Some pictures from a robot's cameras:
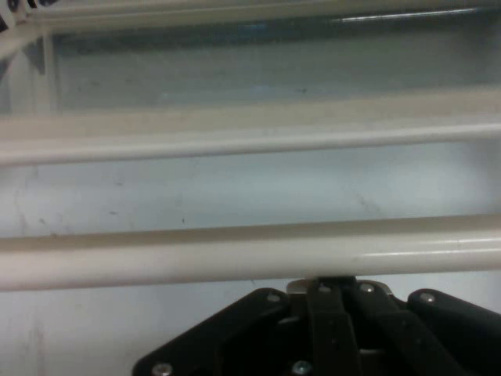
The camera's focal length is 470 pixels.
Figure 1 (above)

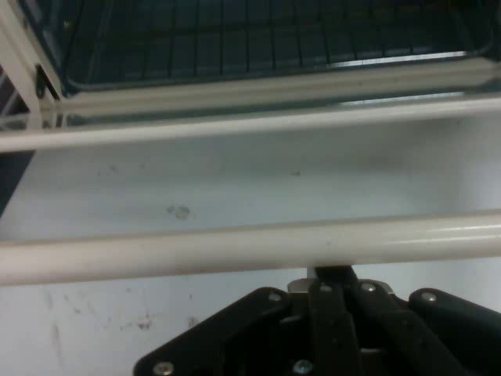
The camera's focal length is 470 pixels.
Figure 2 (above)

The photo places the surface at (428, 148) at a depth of 40.4 centimetres.
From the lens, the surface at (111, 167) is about 42.2 centimetres away.
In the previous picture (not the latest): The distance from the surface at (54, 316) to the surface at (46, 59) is 20.7 centimetres.
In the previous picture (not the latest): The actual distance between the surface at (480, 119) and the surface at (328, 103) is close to 5.0 centimetres.
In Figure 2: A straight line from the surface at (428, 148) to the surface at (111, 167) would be 27.5 centimetres long.
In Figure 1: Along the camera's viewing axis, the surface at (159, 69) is 37.8 centimetres out.
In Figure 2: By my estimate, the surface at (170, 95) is 42.9 centimetres from the camera.
